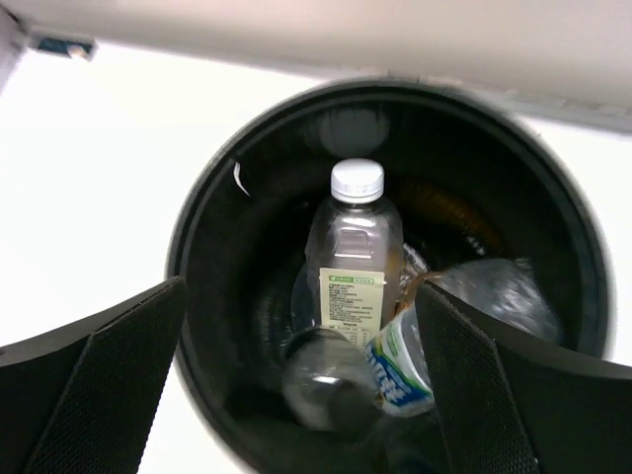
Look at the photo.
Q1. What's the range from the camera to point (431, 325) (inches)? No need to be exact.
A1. 5 inches.

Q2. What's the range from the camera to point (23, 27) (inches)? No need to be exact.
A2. 26 inches.

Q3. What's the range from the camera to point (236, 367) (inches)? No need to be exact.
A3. 11 inches.

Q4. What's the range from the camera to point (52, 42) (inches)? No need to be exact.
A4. 25 inches.

